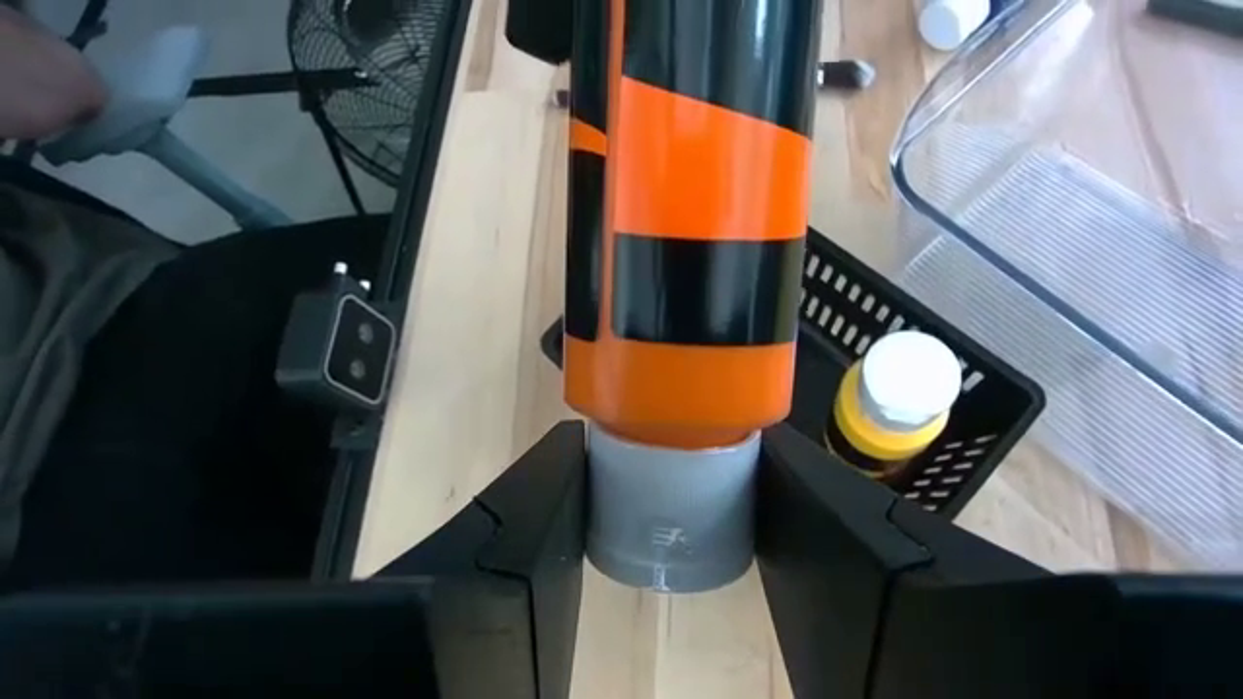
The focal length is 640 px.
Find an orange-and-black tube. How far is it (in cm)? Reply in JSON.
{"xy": [692, 80], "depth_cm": 7.5}
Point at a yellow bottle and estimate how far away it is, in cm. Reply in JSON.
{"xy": [900, 387], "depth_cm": 18.0}
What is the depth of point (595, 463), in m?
0.093
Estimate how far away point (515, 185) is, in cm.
35.5
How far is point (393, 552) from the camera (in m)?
0.289
